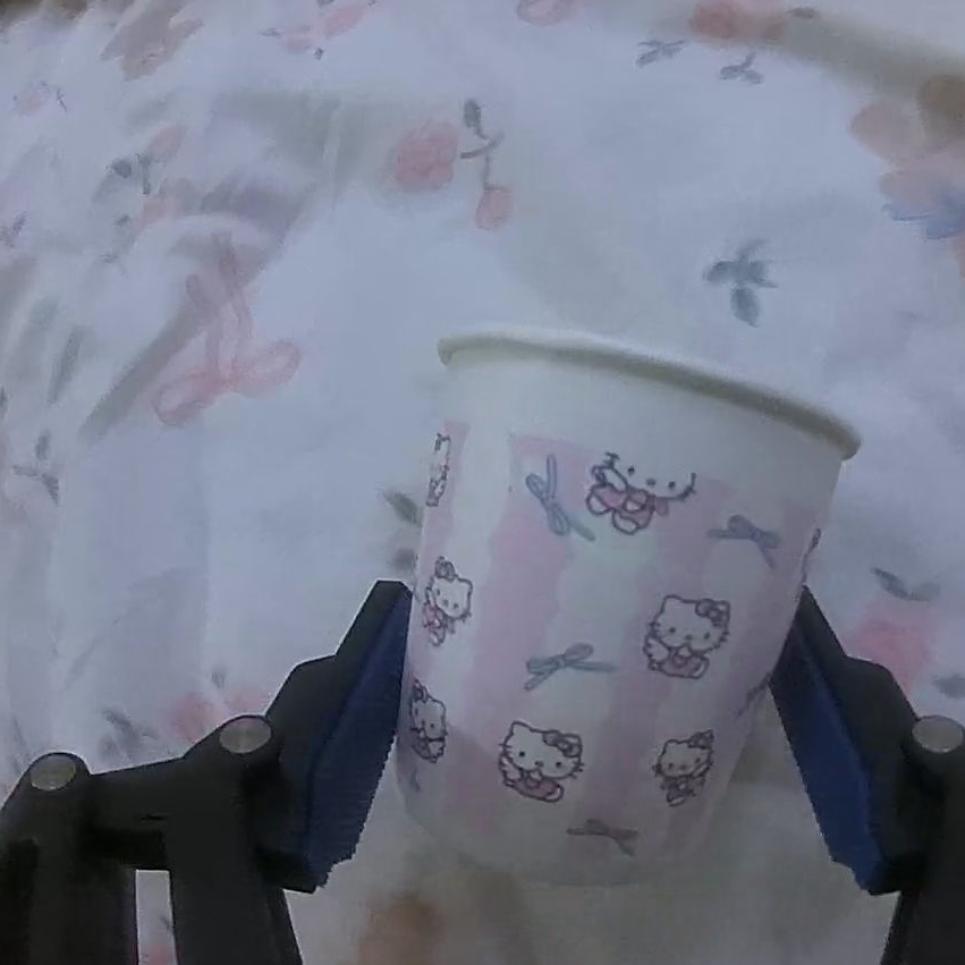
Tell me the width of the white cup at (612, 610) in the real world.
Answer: about 4.8 centimetres
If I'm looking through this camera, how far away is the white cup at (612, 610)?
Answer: about 7.7 centimetres
